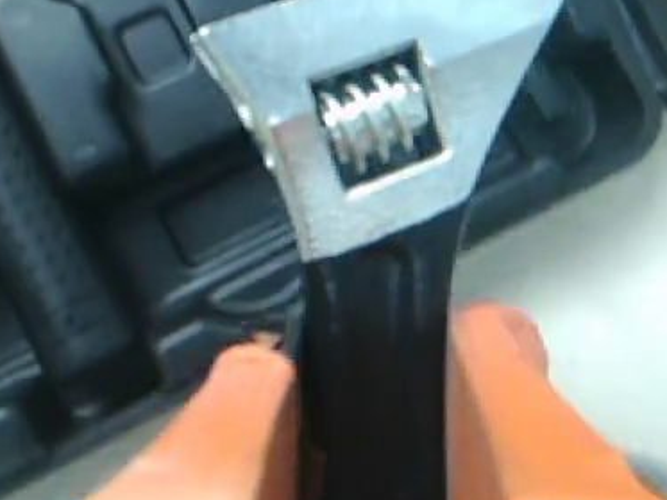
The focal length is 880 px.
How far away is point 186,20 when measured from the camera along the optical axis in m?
0.21

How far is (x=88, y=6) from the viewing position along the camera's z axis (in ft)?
0.70

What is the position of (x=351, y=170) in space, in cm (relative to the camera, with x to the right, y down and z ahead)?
(0.2, -1.0, 11.1)

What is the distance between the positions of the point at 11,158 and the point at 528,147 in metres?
0.12

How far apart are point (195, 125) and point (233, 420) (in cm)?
13.5

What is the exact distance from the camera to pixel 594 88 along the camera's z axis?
22.5 centimetres

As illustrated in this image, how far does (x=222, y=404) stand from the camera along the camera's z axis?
0.09m

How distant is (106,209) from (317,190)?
0.12 metres

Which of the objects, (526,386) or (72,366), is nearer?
(526,386)

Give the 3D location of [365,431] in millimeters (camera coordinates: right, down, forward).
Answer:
(4, 22, 113)

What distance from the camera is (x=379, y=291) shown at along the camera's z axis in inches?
4.41

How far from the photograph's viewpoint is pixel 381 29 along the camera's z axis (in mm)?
107

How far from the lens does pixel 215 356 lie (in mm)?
206

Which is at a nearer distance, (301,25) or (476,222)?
(301,25)

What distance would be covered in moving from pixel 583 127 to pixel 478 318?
4.82 inches

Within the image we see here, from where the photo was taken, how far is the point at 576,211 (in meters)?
0.25

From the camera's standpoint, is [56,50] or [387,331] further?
[56,50]

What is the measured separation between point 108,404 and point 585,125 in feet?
0.44

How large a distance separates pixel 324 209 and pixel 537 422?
0.120ft

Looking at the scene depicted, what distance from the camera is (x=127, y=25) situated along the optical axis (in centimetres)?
21.3

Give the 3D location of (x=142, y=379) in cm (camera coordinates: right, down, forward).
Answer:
(-4.4, 2.9, 21.3)
